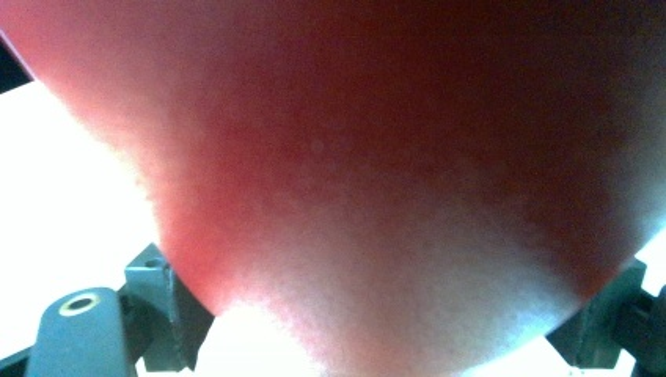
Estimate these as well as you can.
Input: Taking 43cm as the threshold, is point (58,128) beyond it from the camera? Yes or no?
Output: no
Input: Estimate the true distance between point (49,175) and point (40,234).
Output: 6.1cm
Input: Distance, point (85,264) to point (60,201)?
Output: 6.7cm
Input: Am I right that point (85,264) is closer to the camera than point (60,201), or not? Yes or no?
Output: yes
